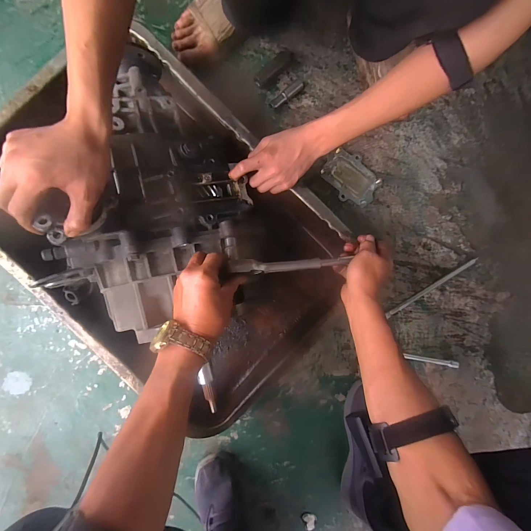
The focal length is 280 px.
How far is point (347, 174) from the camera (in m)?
0.577
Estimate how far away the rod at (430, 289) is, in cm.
59.4
